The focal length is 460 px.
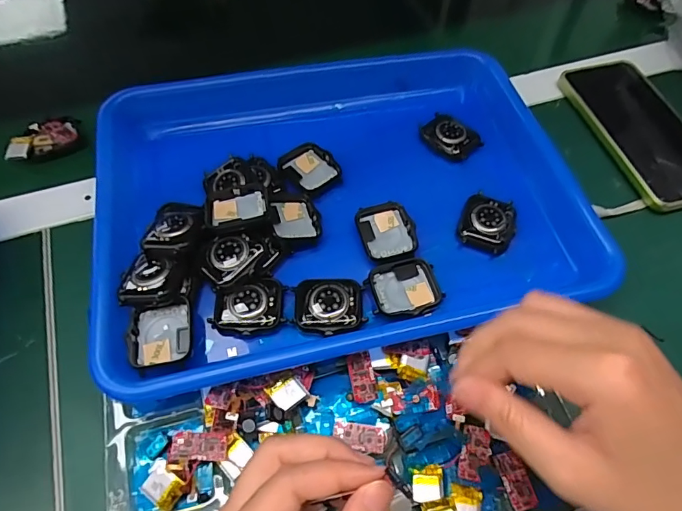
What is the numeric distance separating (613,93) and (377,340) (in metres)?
0.441

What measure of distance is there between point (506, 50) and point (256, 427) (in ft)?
6.670

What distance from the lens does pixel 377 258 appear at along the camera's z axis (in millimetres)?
311

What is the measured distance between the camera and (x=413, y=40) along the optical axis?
2.011m

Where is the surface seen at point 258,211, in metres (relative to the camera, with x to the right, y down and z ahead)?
(-0.054, -0.029, 0.304)

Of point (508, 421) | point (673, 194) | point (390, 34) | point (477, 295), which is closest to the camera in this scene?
point (508, 421)

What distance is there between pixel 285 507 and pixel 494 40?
2117 millimetres

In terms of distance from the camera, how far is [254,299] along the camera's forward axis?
11.34 inches

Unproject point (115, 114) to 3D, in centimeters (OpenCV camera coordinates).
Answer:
(-16.8, -10.6, 34.3)

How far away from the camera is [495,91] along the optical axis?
1.272ft

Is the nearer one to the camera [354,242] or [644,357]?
[644,357]

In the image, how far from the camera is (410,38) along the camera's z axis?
6.625 ft

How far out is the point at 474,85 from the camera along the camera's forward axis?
395 mm

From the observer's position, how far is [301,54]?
1681 mm

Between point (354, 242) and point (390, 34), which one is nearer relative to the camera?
point (354, 242)

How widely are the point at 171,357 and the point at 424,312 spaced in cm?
15.5

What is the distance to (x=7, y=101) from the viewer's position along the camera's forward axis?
1.513 meters

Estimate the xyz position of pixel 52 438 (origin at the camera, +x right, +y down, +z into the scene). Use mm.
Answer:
(-169, 108, 269)

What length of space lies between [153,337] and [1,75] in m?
1.690

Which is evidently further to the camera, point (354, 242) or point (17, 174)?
point (17, 174)

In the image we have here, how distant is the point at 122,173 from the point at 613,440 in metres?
0.326

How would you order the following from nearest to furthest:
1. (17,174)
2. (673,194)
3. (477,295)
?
(477,295) < (673,194) < (17,174)

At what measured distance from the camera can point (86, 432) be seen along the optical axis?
29.2 centimetres
